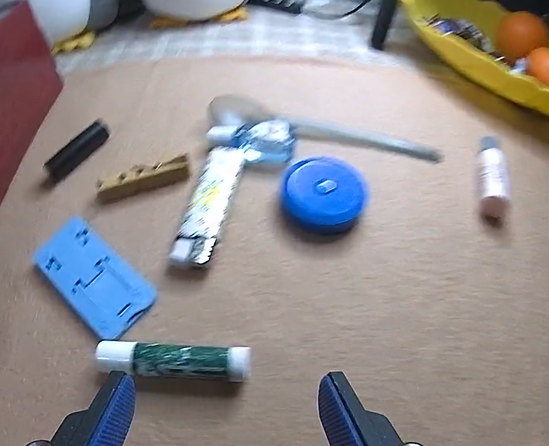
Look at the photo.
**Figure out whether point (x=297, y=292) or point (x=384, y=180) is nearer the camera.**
Point (x=297, y=292)

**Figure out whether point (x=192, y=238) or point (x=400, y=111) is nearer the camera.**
Point (x=192, y=238)

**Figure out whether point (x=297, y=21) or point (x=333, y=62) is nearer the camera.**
Point (x=333, y=62)

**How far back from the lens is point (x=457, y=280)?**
Around 0.199 meters

